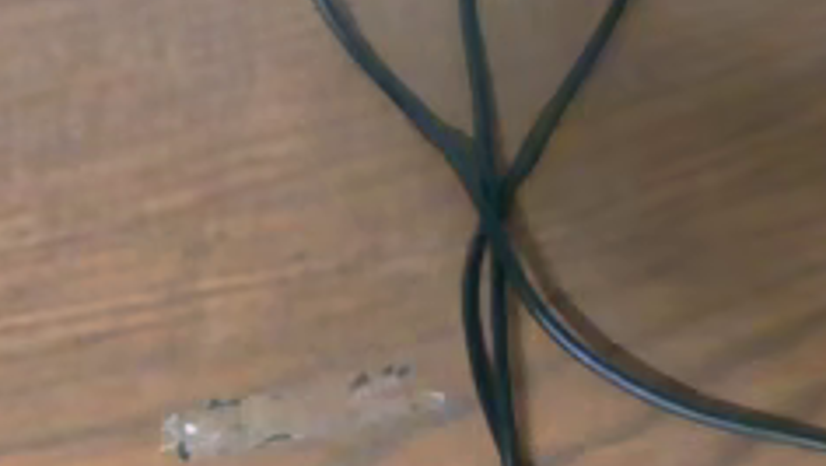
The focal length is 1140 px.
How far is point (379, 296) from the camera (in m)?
0.331
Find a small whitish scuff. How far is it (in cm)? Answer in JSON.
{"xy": [376, 397], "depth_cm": 32.4}
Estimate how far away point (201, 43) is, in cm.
35.3
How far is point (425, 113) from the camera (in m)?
0.342
